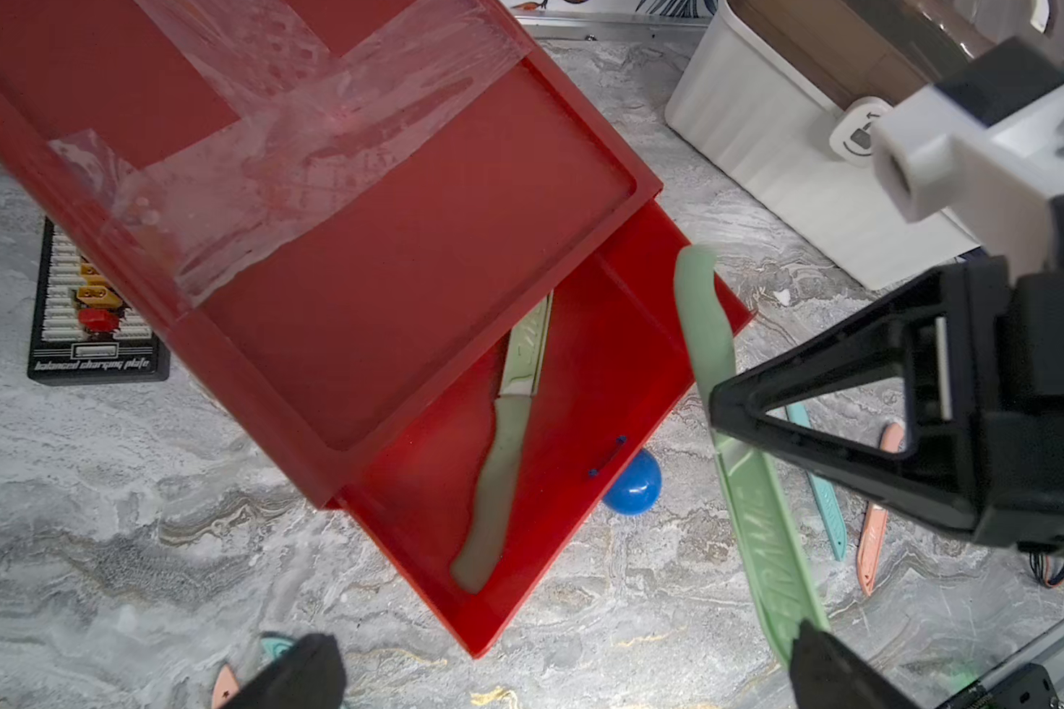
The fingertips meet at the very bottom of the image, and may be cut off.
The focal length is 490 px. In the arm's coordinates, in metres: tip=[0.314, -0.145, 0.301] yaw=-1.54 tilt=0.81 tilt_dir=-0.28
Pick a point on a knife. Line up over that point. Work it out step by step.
Knife: pixel (516, 418)
Going straight down, the gripper lands at: (451, 576)
Offset right in the picture ≈ 0.012 m
Offset up in the picture ≈ 0.076 m
Picture right, in the arm's axes = (cos(yaw), sin(yaw)) = (cos(-1.54), sin(-1.54)) = (0.031, -1.000)
Picture up, in the arm's axes = (-sin(yaw), cos(yaw)) = (1.000, 0.031)
Move = offset right * picture right + offset up * picture up = 0.012 * (0.031, -1.000) + 0.076 * (1.000, 0.031) = (0.076, -0.010) m
New position = tip + move = (0.314, -0.145) + (0.076, -0.010) = (0.390, -0.155) m
Length of the move = sqrt(0.076^2 + (-0.010)^2) = 0.077 m
Lined up already (within 0.02 m)? 0.077 >= 0.02, so no
